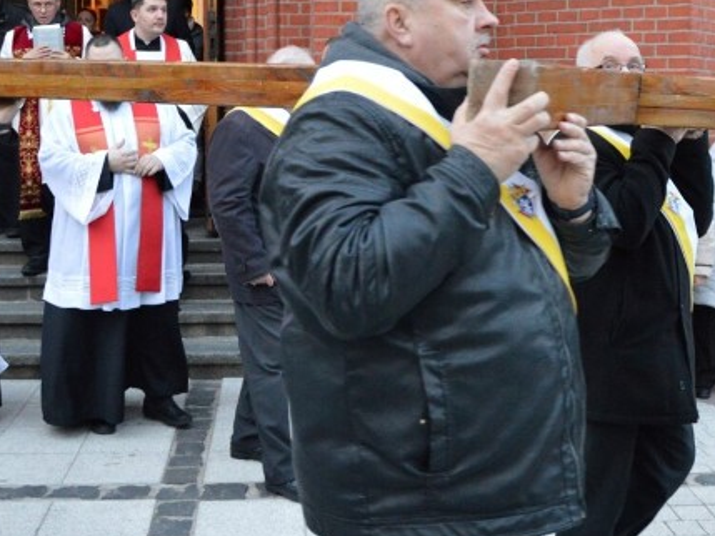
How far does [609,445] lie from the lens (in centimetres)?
405

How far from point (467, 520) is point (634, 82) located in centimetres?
101

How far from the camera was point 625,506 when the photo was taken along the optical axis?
4367 millimetres

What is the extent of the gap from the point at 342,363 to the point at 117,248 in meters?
4.66

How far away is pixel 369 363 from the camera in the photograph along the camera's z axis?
231 cm

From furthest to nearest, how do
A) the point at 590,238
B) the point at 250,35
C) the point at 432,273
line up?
the point at 250,35 → the point at 590,238 → the point at 432,273

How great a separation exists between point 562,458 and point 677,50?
654cm

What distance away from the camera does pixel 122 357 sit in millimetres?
6814

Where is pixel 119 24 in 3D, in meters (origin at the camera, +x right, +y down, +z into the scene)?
(-1.88, -1.93, 9.63)

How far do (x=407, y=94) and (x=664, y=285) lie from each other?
1.92 meters

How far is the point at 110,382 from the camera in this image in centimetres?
679

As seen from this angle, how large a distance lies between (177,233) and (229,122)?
4.12 feet

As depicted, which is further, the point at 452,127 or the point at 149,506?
the point at 149,506

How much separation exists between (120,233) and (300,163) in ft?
15.3

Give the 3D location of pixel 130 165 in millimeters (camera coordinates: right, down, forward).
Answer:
(-1259, -570, 6793)

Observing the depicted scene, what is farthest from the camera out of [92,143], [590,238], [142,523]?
[92,143]

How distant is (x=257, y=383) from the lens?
5909 mm

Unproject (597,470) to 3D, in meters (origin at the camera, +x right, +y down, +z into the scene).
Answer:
(0.79, 0.67, 4.06)

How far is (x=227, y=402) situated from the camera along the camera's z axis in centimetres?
749

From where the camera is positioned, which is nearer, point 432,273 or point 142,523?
point 432,273

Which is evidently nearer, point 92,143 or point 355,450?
point 355,450

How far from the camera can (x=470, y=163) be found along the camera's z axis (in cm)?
221

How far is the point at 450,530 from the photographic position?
7.64 feet
